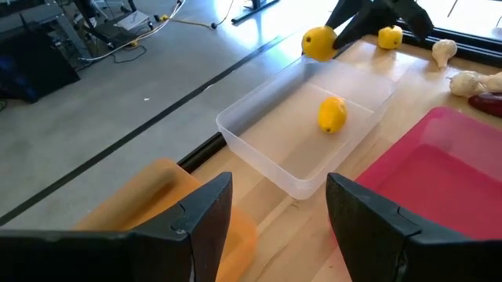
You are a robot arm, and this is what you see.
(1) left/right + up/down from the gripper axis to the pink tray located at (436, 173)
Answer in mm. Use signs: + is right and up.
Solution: [+257, -112]
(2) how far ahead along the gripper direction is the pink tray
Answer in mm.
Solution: 235
